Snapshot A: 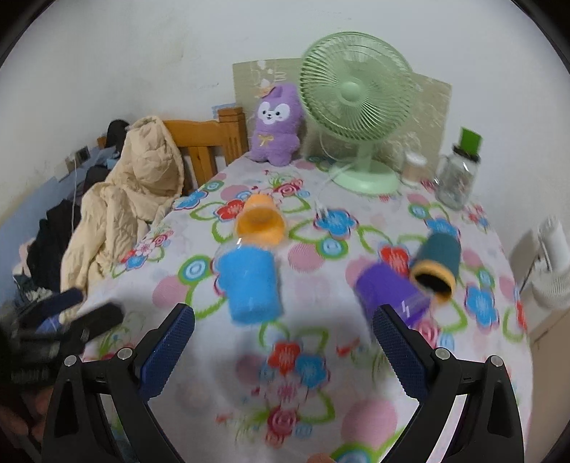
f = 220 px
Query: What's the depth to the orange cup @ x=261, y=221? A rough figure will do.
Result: Roughly 35 centimetres
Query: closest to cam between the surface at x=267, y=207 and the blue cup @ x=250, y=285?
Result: The blue cup @ x=250, y=285
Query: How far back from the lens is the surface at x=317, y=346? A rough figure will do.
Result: Roughly 21 centimetres
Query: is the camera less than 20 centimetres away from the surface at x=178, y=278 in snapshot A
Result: No
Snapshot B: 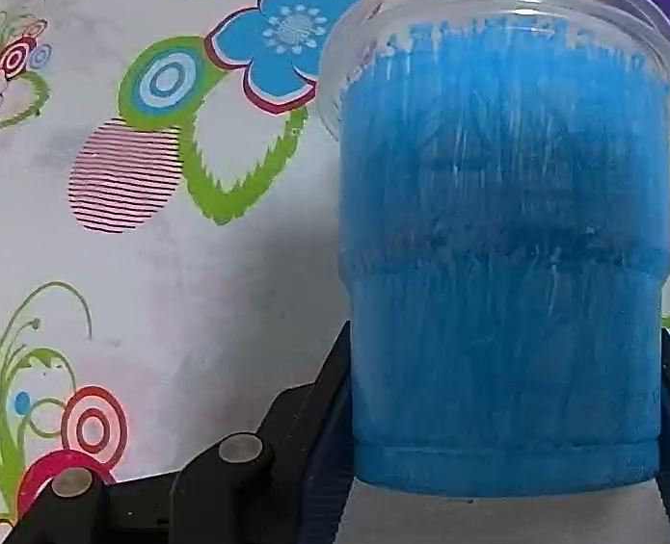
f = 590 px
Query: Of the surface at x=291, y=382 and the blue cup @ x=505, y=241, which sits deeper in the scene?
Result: The surface at x=291, y=382
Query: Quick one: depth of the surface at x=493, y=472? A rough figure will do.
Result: Roughly 8 centimetres
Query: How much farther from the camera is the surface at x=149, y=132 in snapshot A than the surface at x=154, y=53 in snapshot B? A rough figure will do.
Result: 34 centimetres
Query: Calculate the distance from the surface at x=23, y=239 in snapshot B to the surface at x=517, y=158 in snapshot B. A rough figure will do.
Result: Roughly 23 centimetres
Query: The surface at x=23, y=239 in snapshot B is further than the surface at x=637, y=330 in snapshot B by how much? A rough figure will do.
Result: Roughly 16 centimetres
